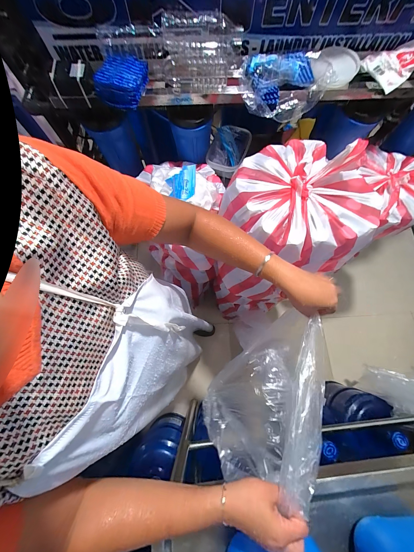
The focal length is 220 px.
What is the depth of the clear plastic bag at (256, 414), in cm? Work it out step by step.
Edge pixels: (296, 310), (287, 516)
Real span ≈ 42.6 cm
Apparent span = √((296 - 287)² + (516 - 310)²) = 206 px
Distance from the camera = focal length · real span / apparent span = 220 · 42.6 / 206 = 45.5 cm
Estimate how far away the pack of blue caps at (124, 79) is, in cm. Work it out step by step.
Edge pixels: (93, 81), (148, 81)
Real span ≈ 13.6 cm
Apparent span = 148 - 93 = 55 px
Distance from the camera = focal length · real span / apparent span = 220 · 13.6 / 55 = 54.4 cm
